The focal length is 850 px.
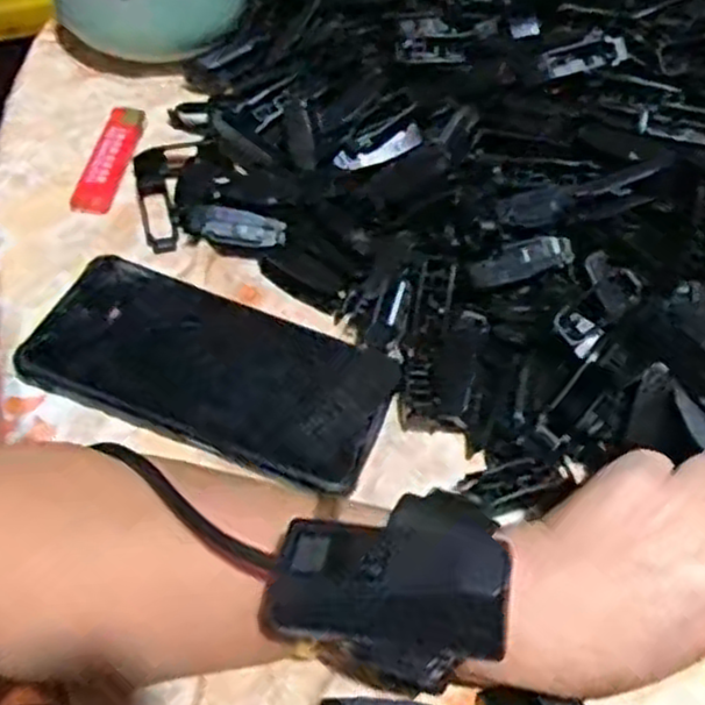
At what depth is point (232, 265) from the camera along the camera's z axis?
1.460 feet

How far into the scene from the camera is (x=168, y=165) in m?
0.476

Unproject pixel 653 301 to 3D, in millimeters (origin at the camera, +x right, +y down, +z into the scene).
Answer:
(136, -23, 376)

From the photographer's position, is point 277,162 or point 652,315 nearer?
point 652,315

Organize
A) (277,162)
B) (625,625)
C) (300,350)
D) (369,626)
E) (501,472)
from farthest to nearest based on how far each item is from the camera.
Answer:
(277,162) > (300,350) > (501,472) > (625,625) > (369,626)

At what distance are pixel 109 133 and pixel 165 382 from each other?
17.2 cm

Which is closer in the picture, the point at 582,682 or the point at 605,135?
the point at 582,682

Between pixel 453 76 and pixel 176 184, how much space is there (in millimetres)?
166

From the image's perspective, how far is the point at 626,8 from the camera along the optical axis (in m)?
0.427

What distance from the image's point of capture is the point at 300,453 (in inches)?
14.86

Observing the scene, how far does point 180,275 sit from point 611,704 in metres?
0.275

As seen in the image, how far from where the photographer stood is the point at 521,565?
296 millimetres

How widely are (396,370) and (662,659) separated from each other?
0.559 ft

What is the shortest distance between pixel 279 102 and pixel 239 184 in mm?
58

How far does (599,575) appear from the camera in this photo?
0.292m

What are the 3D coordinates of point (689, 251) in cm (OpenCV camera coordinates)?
(15.3, -4.6, 37.7)

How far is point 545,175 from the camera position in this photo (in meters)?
0.404

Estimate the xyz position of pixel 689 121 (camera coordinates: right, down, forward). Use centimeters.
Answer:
(16.1, -11.0, 39.0)

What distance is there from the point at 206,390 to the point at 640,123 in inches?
9.47

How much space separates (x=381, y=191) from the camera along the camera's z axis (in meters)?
0.434

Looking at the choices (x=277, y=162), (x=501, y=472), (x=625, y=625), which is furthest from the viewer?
(x=277, y=162)

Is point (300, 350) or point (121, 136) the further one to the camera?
point (121, 136)

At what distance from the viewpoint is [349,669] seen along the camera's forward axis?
1.067 ft
